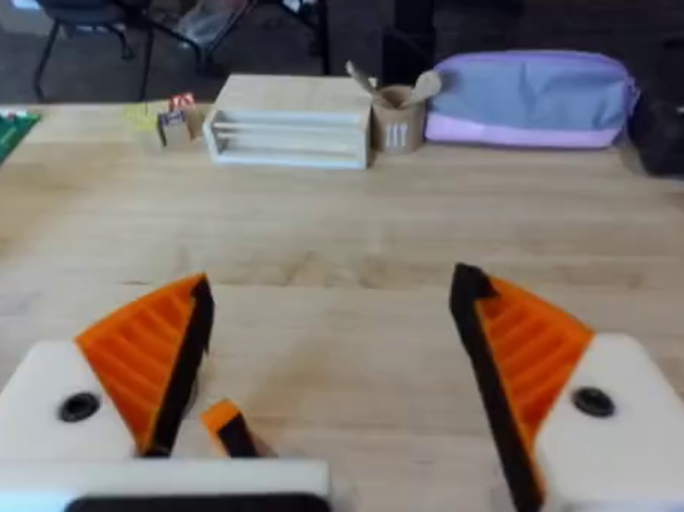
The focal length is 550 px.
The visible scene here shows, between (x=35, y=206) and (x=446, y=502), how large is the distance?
1.637ft

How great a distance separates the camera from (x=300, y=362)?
0.447 metres

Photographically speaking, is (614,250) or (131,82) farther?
(131,82)

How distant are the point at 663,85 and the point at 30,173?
68.7 centimetres

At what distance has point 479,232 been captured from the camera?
525mm

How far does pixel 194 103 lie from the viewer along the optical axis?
0.671m

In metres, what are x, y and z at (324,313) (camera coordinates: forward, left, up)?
(0.476, 0.016, -0.050)

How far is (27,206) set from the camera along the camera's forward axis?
574 millimetres

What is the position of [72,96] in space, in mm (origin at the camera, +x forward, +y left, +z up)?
(2065, 1045, 621)

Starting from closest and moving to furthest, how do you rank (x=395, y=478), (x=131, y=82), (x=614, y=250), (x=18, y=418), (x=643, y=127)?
(x=18, y=418), (x=395, y=478), (x=614, y=250), (x=643, y=127), (x=131, y=82)

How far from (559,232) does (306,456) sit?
31.0cm

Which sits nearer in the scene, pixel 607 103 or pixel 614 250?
pixel 614 250

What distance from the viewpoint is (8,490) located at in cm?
10.0

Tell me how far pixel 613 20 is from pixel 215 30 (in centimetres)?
161.6

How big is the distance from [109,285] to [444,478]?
1.107ft

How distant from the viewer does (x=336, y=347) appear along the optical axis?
1.493 feet

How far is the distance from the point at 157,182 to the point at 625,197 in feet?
1.582

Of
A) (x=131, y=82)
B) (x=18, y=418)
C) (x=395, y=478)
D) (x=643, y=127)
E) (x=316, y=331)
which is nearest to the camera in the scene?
(x=18, y=418)

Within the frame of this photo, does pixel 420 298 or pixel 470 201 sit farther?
pixel 470 201

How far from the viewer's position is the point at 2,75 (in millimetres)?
2178

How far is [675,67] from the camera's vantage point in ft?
1.884

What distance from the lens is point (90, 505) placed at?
0.097 metres

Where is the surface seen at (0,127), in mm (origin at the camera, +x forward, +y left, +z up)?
(663, 427, 161)
